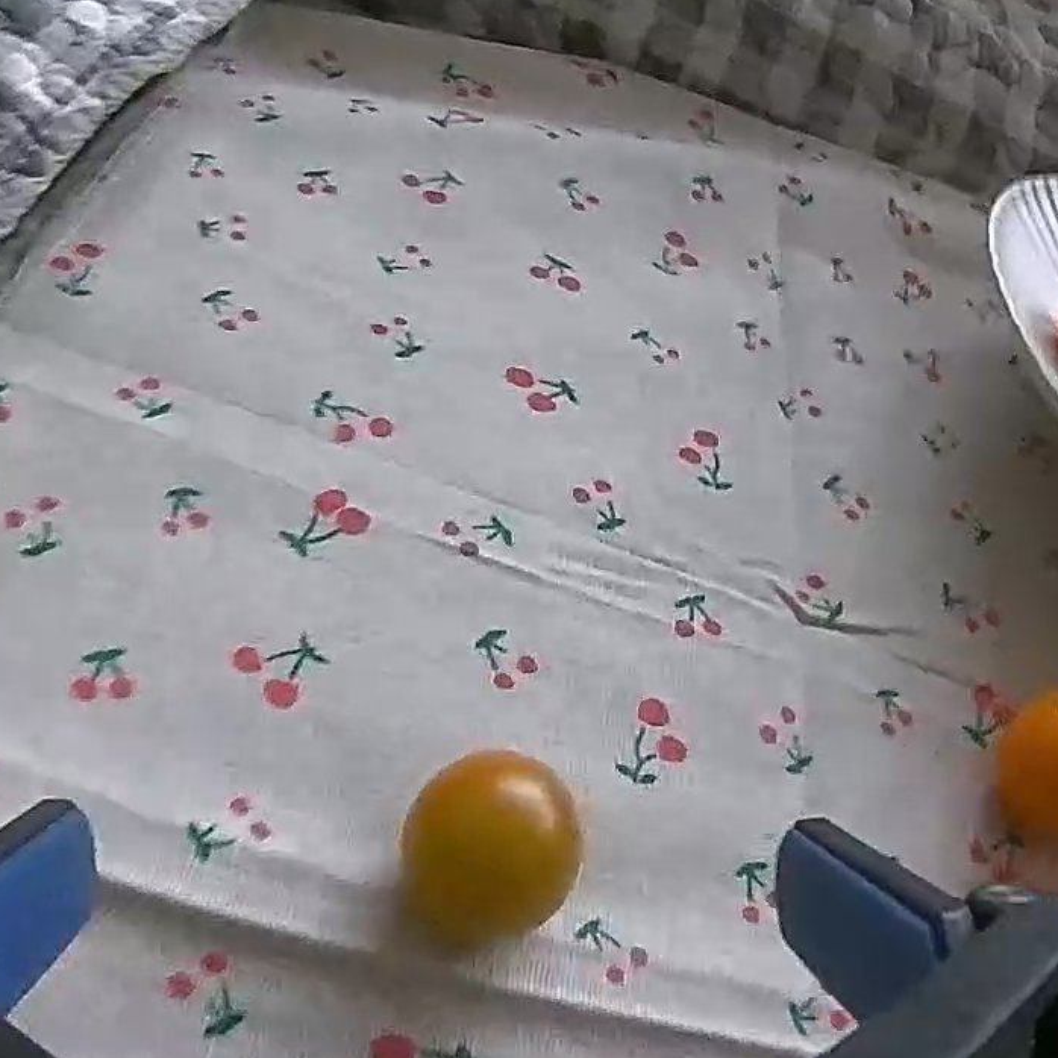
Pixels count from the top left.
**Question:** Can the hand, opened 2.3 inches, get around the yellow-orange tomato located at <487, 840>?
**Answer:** Yes

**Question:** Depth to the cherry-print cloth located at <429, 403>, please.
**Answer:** About 25.0 centimeters

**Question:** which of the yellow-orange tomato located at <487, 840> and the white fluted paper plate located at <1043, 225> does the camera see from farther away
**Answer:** The white fluted paper plate

